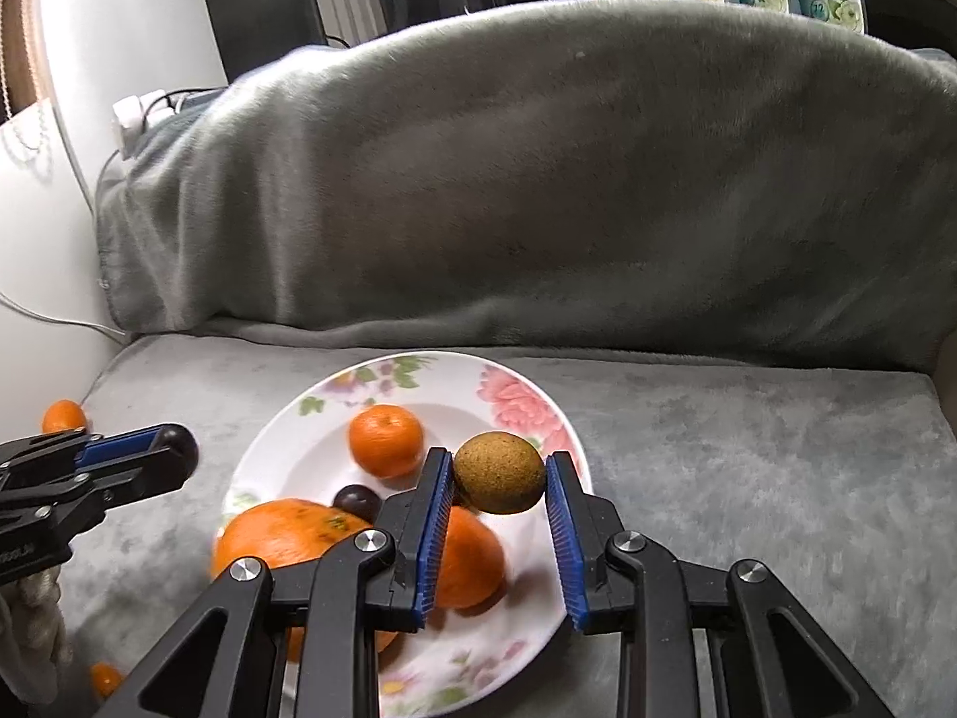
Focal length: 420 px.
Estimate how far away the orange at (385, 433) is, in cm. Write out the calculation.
Actual span: about 3.5 cm
Opposite edges: (385, 404), (385, 478)
Apparent span = 478 - 404 = 74 px
Distance from the camera = focal length * actual span / apparent span = 420 * 3.5 / 74 = 19.9 cm
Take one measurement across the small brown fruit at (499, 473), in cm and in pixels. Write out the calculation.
Actual span: about 2.4 cm
Opposite edges: (499, 431), (499, 514)
Apparent span = 514 - 431 = 83 px
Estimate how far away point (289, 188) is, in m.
0.219
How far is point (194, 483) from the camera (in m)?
0.219
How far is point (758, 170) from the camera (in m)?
0.145
